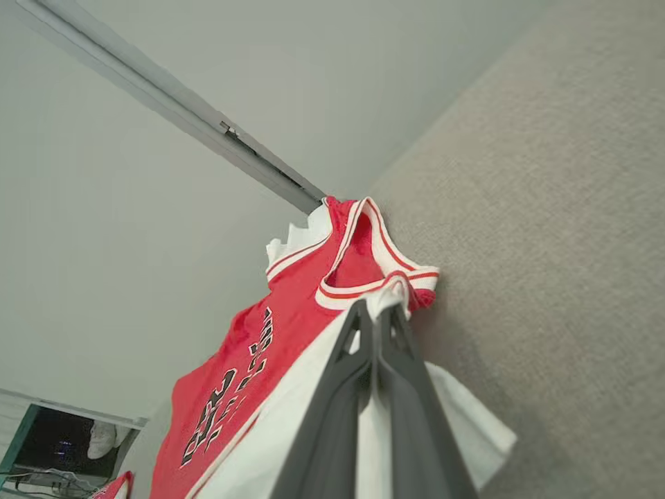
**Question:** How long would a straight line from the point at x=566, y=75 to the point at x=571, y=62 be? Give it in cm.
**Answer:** Roughly 0.9 cm in a straight line.

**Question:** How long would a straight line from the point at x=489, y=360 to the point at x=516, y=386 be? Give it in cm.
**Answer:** Roughly 2.1 cm in a straight line.

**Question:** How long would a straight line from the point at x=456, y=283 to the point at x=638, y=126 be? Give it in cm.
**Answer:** Roughly 14.5 cm in a straight line.

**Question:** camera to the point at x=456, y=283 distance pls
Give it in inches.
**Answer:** Depth: 8.8 in.

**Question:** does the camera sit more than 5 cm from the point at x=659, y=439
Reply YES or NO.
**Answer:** YES.

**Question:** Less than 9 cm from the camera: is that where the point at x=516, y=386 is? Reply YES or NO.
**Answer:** NO.

